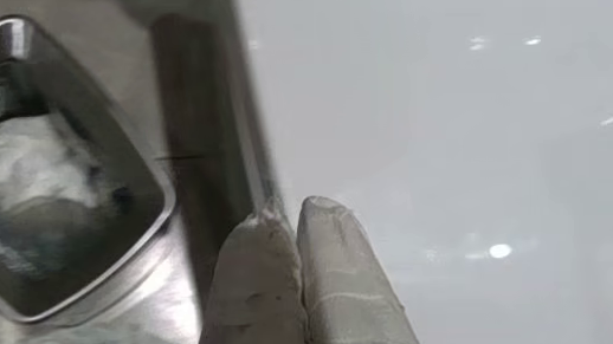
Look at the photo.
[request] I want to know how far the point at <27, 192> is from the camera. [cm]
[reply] around 68.6 cm
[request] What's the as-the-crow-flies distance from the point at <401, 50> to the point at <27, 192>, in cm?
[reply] around 37.2 cm
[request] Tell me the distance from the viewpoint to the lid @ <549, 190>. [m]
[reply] around 0.511 m
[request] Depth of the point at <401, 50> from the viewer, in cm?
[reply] around 51.1 cm
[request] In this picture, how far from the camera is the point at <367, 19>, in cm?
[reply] around 51.1 cm
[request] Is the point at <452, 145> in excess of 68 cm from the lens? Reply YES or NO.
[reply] NO
